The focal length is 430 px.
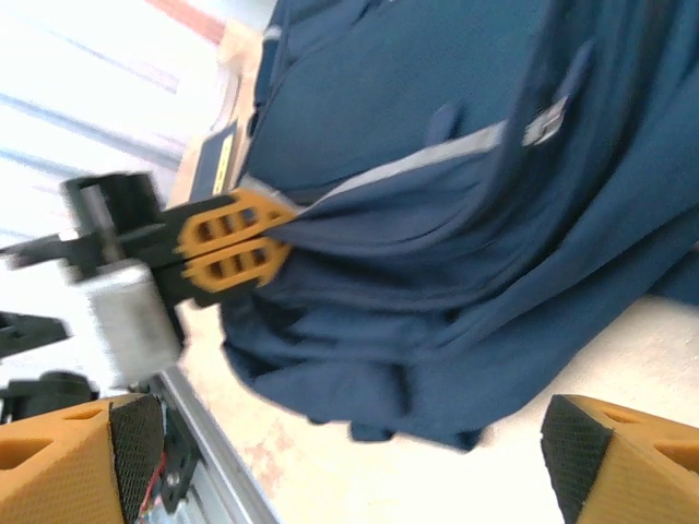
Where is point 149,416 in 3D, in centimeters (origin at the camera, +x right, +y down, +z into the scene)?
(-4.3, 3.3, 9.0)

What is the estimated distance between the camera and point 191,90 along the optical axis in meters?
0.56

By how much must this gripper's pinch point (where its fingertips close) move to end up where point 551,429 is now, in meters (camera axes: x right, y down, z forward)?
(0.042, 0.001, -0.002)

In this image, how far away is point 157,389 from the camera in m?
0.49

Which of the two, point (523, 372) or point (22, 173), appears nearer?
point (523, 372)

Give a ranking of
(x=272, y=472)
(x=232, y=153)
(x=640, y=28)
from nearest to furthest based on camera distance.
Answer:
(x=640, y=28), (x=272, y=472), (x=232, y=153)

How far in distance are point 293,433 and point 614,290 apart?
238 mm

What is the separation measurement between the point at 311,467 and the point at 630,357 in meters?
0.21

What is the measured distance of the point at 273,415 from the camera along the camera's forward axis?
333 mm

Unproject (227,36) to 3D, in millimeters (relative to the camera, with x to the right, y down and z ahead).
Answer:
(-187, -340, 641)

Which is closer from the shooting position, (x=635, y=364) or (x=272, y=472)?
(x=635, y=364)

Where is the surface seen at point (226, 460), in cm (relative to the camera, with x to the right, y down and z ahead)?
(-10.9, 17.4, 37.1)

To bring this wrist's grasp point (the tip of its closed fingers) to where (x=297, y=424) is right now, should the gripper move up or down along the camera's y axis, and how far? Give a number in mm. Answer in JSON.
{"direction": "down", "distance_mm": 83}

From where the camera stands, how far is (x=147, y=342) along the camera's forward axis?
16.2 centimetres

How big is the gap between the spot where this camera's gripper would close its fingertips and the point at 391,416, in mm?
126

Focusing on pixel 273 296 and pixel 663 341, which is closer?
pixel 663 341

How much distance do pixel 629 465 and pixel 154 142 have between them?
0.77 metres

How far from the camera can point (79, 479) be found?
6.9 centimetres

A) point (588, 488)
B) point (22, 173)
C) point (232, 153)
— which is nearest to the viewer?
point (588, 488)

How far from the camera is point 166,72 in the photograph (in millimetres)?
683

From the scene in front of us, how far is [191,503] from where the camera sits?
15.66 inches

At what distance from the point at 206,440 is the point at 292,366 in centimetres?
22.6

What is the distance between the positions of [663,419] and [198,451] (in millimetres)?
416

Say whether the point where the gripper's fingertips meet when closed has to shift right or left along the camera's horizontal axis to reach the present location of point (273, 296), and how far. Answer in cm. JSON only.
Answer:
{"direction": "left", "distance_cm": 4.1}

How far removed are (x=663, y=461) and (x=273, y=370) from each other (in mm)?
203

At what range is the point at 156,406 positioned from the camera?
94mm

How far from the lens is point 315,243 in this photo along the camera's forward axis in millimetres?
198
